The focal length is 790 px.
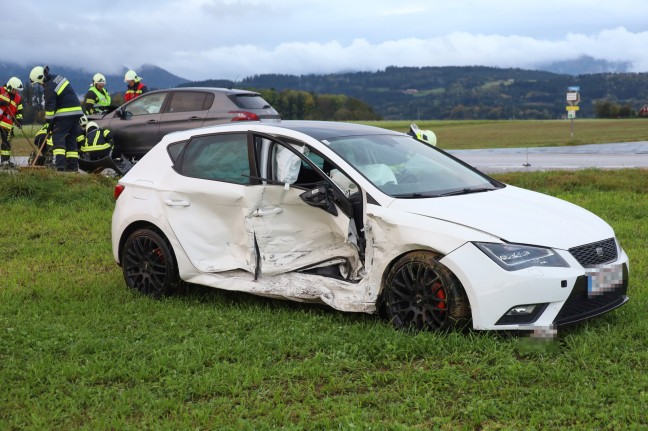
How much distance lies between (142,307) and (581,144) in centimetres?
2463

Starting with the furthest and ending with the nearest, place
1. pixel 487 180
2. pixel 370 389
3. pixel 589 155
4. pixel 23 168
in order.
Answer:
pixel 589 155 → pixel 23 168 → pixel 487 180 → pixel 370 389

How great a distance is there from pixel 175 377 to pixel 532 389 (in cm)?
209

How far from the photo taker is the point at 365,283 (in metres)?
5.70

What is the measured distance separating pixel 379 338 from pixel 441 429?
1306mm

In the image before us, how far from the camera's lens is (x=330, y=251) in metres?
6.00

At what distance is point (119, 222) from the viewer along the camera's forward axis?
280 inches

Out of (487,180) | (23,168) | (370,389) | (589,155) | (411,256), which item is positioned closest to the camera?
(370,389)

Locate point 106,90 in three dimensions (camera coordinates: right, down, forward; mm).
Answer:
(-4688, -2694, 17094)

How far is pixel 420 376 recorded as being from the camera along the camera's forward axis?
4660mm

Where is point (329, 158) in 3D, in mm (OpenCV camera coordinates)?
(41, -430, 5977)

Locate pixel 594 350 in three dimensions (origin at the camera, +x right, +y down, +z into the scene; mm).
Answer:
(1692, 845, 4961)

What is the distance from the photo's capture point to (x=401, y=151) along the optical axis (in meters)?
6.52

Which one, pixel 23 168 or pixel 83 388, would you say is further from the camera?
pixel 23 168

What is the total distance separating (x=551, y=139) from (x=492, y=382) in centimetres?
3194

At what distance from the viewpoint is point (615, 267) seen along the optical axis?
17.8 feet

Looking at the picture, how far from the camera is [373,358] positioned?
5023 millimetres

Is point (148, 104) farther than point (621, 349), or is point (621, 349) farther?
point (148, 104)

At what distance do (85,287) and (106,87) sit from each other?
1073 cm

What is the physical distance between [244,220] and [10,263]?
360 cm

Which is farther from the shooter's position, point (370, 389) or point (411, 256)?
point (411, 256)

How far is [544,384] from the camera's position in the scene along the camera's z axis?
14.9 ft

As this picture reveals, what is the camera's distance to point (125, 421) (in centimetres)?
420
